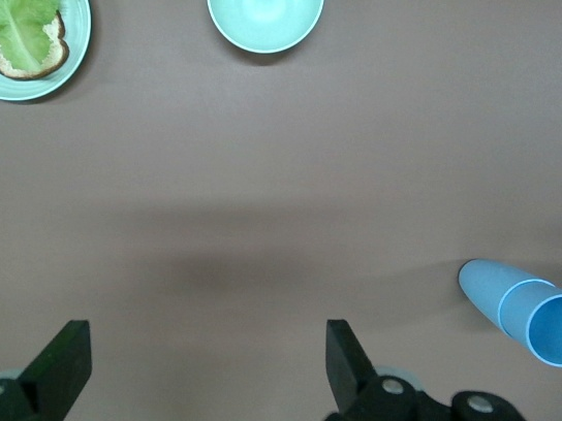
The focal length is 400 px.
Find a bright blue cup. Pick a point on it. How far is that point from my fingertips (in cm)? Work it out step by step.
Where the fingertips would meet: pixel (209, 329), depth ≈ 16.4 cm
Bright blue cup: pixel (522, 302), depth ≈ 43.7 cm
Ahead = object depth - fingertip depth = 43.7 - 16.4 = 27.3 cm
Right of the fingertips ≈ 32.7 cm
Down from the fingertips ≈ 7.6 cm
Distance = sqrt(ahead^2 + right^2 + down^2) = sqrt(27.3^2 + 32.7^2 + 7.6^2) = 43.3 cm
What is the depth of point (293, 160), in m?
0.541
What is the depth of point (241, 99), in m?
0.529
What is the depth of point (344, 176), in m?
0.544
